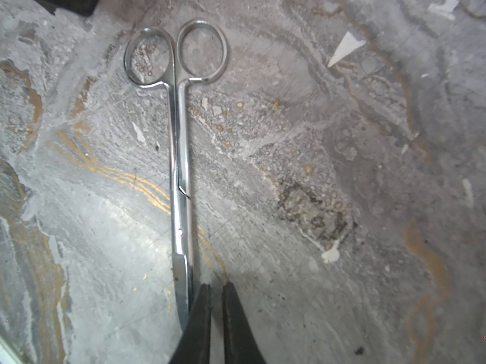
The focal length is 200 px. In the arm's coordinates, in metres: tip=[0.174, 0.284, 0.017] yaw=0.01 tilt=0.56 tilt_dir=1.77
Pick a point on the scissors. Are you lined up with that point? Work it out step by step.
Scissors: pixel (181, 150)
Going straight down, the gripper lands at: (213, 294)
Error right in the picture ≈ -0.017 m
Error up in the picture ≈ 0.065 m
Picture right, in the arm's axes = (cos(yaw), sin(yaw)) = (cos(0.01), sin(0.01)) = (1.000, 0.010)
Picture up, in the arm's axes = (-sin(yaw), cos(yaw)) = (-0.010, 1.000)
Move = error right * picture right + error up * picture up = -0.017 * (1.000, 0.010) + 0.065 * (-0.010, 1.000) = (-0.018, 0.065) m
New position = tip + move = (0.174, 0.284) + (-0.018, 0.065) = (0.156, 0.349) m
Distance to move = sqrt((-0.018)^2 + 0.065^2) = 0.067 m
Lined up (within 0.02 m)? 0.067 >= 0.02, so no
